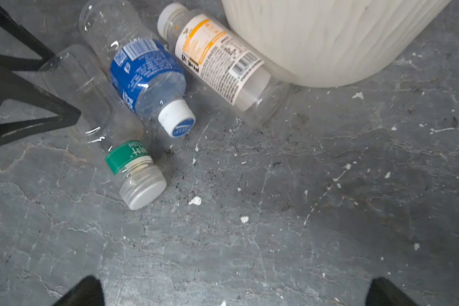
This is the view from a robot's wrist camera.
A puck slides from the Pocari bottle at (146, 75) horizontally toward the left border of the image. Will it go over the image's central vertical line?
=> No.
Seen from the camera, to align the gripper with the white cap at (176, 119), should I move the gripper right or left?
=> Left.
